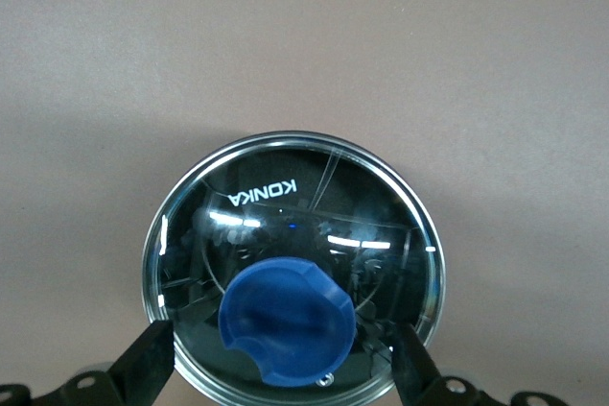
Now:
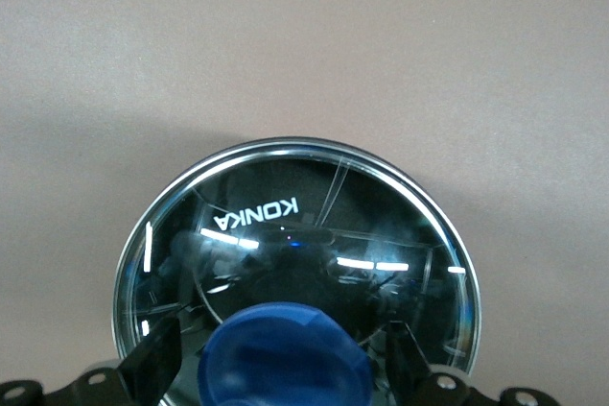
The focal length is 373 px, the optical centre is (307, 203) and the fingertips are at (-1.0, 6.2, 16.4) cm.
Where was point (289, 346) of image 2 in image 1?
[290, 293]
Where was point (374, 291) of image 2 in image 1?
[360, 265]
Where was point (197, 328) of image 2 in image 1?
[208, 298]
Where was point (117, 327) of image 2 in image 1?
[147, 296]
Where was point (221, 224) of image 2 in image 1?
[233, 201]
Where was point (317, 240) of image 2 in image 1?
[311, 221]
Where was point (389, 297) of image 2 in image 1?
[373, 270]
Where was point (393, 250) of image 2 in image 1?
[377, 231]
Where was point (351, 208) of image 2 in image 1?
[340, 194]
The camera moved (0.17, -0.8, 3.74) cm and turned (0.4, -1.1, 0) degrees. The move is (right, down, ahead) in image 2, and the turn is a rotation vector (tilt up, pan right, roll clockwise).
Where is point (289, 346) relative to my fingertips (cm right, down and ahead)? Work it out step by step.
In image 1: (290, 293)
Lens distortion: small
With the camera's turn undone = (290, 293) rotated by (-0.4, 1.1, 0) degrees = (297, 296)
Disparity in y = 296 - 346 = -50 px
Pixels from centre = 296 - 203 = 93 px
Depth = (focal length · move down - pixels from centre · move ahead) / disparity = (373 · (-0.8) - 93 · 3.74) / (-50) = (-298.4 - 347.82) / (-50) = -646.22 / (-50) = 12.9 cm
Right of the camera = (x - centre x) · depth / focal length = (289 - 307) · 12.9 / 373 = -0.6 cm
Down from the camera = (y - centre y) · depth / focal length = (346 - 203) · 12.9 / 373 = 4.9 cm
Offset = (right, down, depth) - fingertips = (-0.6, 4.9, 12.9) - (-1.0, 6.2, 16.4) = (0.4, -1.3, -3.5) cm
Would the fingertips close on that exact spot? maybe
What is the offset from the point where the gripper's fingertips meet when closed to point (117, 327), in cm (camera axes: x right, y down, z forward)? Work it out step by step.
In image 1: (147, 296)
Lens distortion: small
With the camera's turn undone = (147, 296) rotated by (-0.4, 1.1, 0) degrees = (155, 298)
Disparity in x = 155 - 117 = 38 px
Pixels from centre = 155 - 307 = -152 px
Depth = (focal length · move right - pixels from centre · move ahead) / disparity = (373 · 0.17 - (-152) · 3.74) / 38 = (63.41 - (-568.48)) / 38 = 631.89 / 38 = 16.6 cm
Right of the camera = (x - centre x) · depth / focal length = (117 - 307) · 16.6 / 373 = -8.5 cm
Down from the camera = (y - centre y) · depth / focal length = (327 - 203) · 16.6 / 373 = 5.5 cm
Offset = (right, down, depth) - fingertips = (-8.5, 5.5, 16.6) - (-1.0, 6.2, 16.4) = (-7.5, -0.7, 0.2) cm
Would the fingertips close on that exact spot? no
